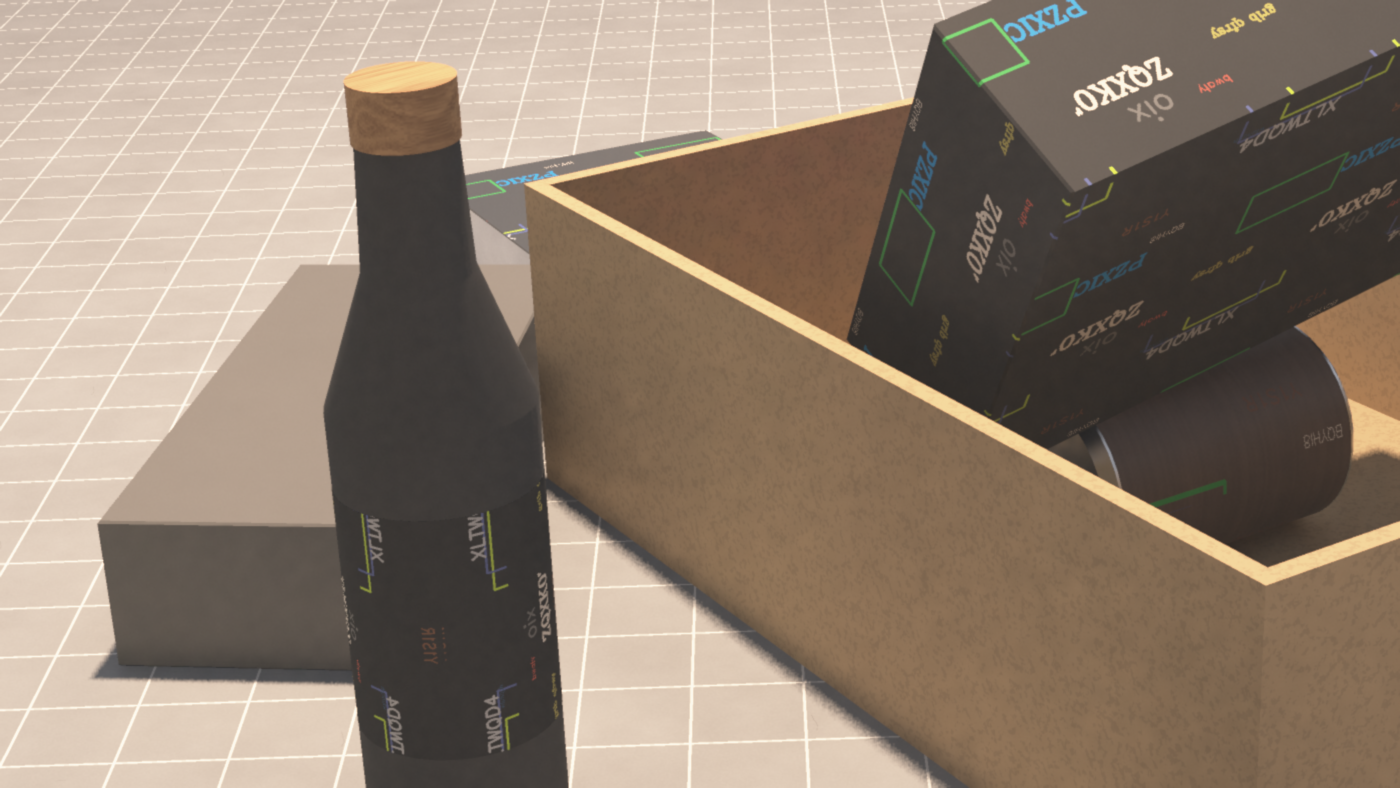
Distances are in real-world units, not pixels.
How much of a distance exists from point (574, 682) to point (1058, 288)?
218 mm

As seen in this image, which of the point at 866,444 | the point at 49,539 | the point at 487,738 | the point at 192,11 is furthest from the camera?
the point at 192,11

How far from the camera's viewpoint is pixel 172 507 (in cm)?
85.1

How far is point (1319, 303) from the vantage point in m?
0.867

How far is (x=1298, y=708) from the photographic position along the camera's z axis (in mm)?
644

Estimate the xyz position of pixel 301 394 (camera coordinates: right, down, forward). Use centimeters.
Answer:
(-14.7, 0.0, 93.7)

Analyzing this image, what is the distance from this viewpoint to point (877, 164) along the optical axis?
1.017 meters

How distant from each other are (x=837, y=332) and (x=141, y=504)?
12.14 inches

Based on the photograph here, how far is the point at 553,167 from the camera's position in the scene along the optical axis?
1.259 meters

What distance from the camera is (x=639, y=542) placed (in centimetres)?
93.1

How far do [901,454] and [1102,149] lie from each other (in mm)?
114

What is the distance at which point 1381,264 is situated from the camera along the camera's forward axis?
0.871m

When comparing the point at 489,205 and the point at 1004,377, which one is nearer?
the point at 1004,377

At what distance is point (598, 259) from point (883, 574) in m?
0.184

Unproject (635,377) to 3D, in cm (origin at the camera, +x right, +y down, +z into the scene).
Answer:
(-2.3, -0.6, 90.1)

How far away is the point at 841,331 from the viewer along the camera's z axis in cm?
103.4

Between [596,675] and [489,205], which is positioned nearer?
[596,675]
